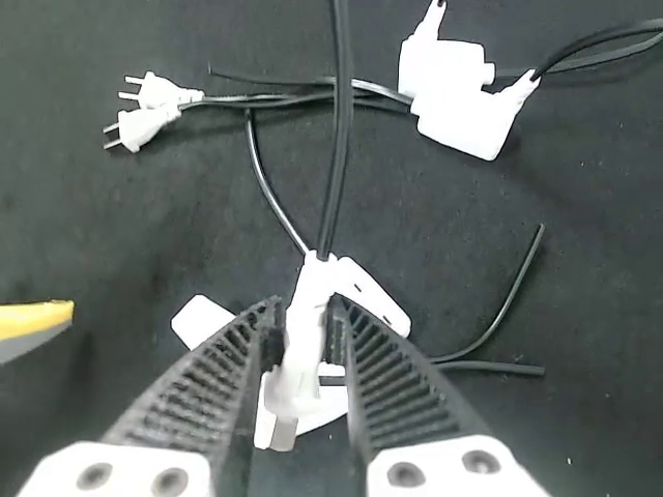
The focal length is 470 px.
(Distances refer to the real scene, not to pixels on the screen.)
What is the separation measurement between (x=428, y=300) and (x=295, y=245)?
0.08 metres

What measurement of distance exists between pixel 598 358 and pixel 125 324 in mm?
241

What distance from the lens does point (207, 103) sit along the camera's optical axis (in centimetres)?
29.6

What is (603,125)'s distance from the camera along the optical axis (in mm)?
274

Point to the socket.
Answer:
[357,295]

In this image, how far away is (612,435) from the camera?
21.6 cm

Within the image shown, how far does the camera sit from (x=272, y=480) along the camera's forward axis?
0.22 meters

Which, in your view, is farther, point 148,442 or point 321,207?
point 321,207

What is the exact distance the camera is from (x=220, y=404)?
0.09 metres

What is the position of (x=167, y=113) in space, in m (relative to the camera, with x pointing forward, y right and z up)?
(0.286, -0.096, 0.078)

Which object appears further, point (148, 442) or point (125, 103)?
point (125, 103)

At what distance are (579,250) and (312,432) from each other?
0.17m

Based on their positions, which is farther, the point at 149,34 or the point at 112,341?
the point at 149,34

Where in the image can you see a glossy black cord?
(337, 155)

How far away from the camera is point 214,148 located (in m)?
0.29

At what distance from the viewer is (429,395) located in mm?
93

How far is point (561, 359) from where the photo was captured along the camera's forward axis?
9.03 inches

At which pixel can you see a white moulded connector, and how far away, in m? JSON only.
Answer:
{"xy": [312, 283], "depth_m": 0.130}

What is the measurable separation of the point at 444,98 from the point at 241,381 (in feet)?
0.71

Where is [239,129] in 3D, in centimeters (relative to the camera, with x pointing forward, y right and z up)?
(29.3, -5.3, 7.0)

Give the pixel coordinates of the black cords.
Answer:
(337, 124)
